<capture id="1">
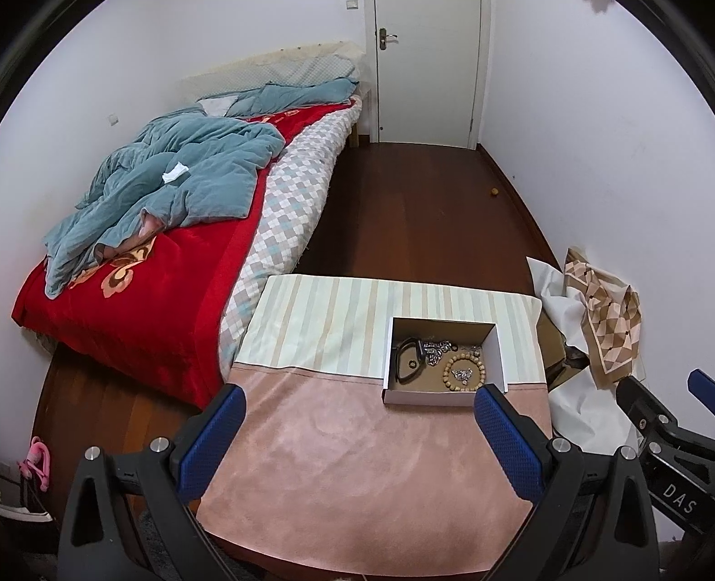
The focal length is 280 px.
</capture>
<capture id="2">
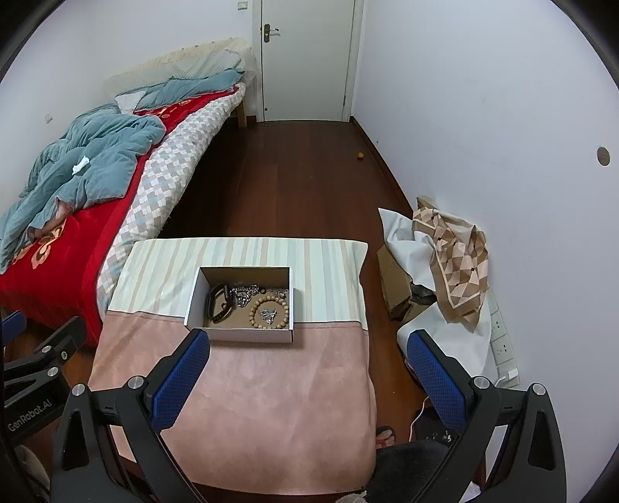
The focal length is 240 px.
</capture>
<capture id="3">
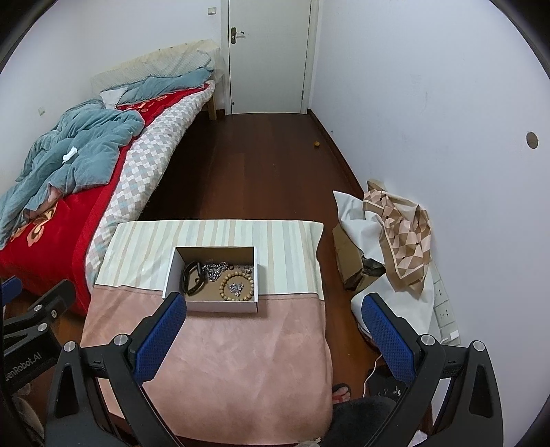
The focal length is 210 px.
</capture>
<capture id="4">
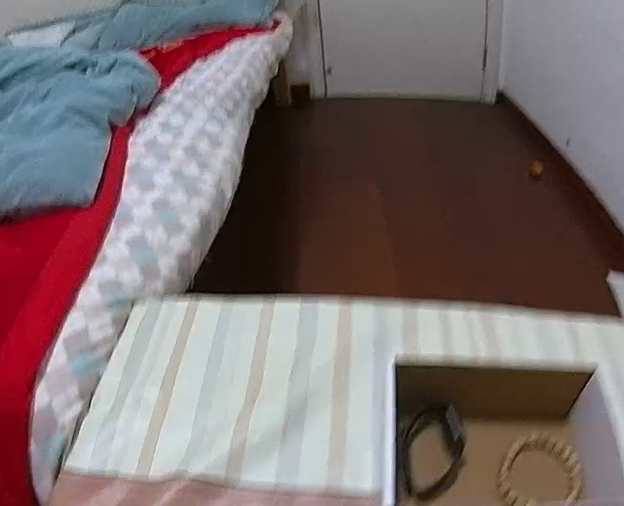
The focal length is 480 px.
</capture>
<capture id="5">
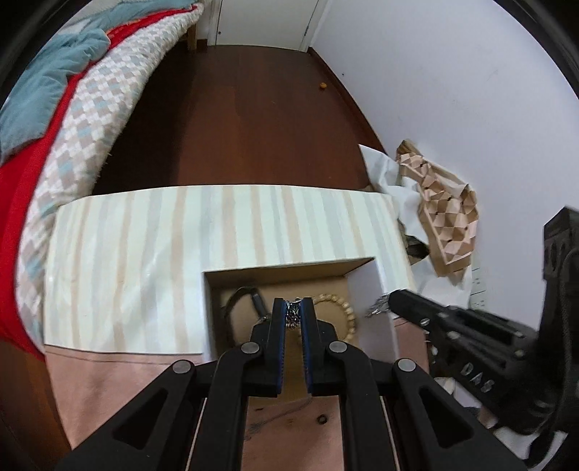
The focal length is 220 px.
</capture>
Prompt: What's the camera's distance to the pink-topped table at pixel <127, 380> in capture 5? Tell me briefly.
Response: The pink-topped table at pixel <127, 380> in capture 5 sits about 6.6 in away.

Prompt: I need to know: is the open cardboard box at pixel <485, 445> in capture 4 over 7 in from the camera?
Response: yes

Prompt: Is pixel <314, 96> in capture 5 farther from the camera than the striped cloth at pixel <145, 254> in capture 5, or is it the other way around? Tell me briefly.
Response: Farther: pixel <314, 96> in capture 5

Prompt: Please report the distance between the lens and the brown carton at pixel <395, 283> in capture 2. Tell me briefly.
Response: Looks like 33.6 in.

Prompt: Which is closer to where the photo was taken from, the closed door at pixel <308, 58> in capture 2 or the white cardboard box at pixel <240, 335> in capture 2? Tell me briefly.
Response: Looks like the white cardboard box.

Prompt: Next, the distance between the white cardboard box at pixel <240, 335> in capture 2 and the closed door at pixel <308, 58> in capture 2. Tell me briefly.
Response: Somewhere around 90.6 in.

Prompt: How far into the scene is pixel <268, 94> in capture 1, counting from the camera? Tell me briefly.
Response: I'd say 62.7 in.

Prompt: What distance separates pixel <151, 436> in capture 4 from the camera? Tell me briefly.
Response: I'd say 14.8 in.

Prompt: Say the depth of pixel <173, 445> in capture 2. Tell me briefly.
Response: It's roughly 10.9 in from the lens.

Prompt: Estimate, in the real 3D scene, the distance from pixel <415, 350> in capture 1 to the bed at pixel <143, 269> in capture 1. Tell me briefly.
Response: roughly 26.9 in

